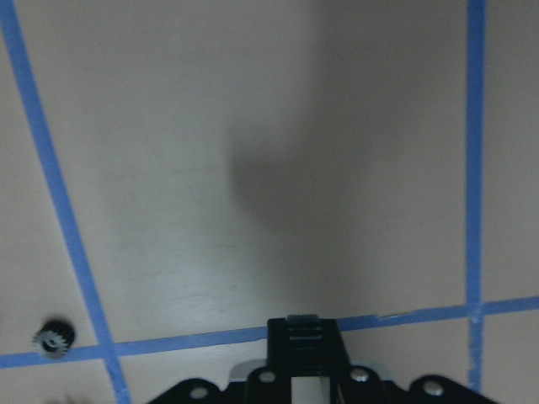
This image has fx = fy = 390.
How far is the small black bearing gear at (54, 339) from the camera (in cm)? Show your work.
Real size ≈ 2.0 cm
Endpoints: (42, 328), (66, 350)
Size in pixels = √((66 - 42)² + (350 - 328)²) = 33 px
Depth = focal length × real size / size in pixels = 390 × 2.0 / 33 = 23.6 cm
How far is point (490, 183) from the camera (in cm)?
23.4
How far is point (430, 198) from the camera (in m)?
0.23
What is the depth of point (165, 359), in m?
0.26
